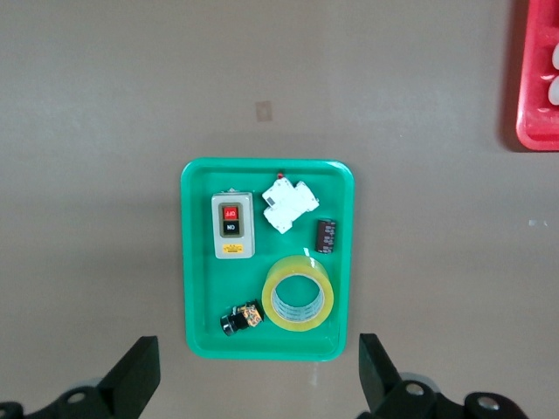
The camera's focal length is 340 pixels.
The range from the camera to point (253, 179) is 532 millimetres.
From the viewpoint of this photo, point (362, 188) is 535 millimetres away.
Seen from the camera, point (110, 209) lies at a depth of 548 millimetres.
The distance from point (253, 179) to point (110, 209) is 240 millimetres.
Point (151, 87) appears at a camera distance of 512 millimetres.
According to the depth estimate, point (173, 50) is 502 millimetres from the camera.
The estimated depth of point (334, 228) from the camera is 519 millimetres.
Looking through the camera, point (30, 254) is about 565 millimetres away.
